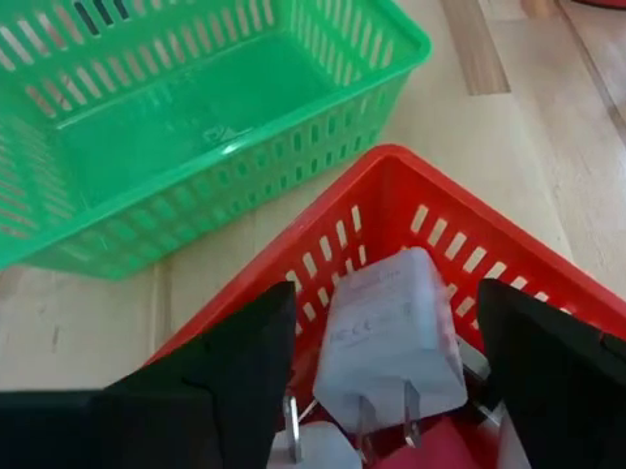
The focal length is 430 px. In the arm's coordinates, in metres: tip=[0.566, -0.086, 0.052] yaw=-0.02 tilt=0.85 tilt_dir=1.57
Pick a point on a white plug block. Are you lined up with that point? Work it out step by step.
White plug block: pixel (390, 331)
Spot straight below the gripper: (397, 318)
Error right in the image ≈ -0.002 m
Error up in the image ≈ -0.004 m
Image right, in the arm's axes = (cos(yaw), sin(yaw)) = (cos(-0.02), sin(-0.02)) = (1.000, -0.020)
Image up, in the arm's axes = (-sin(yaw), cos(yaw)) = (0.020, 1.000)
Move = error right · image right + error up · image up = -0.002 · (1.000, -0.020) + (-0.004) · (0.020, 1.000) = (-0.002, -0.004) m
Target = tip + move = (0.566, -0.086) + (-0.002, -0.004) = (0.564, -0.090) m
Distance to move = √((-0.002)² + (-0.004)²) = 0.004 m
Lined up (within 0.02 m)? 0.004 < 0.02, so yes
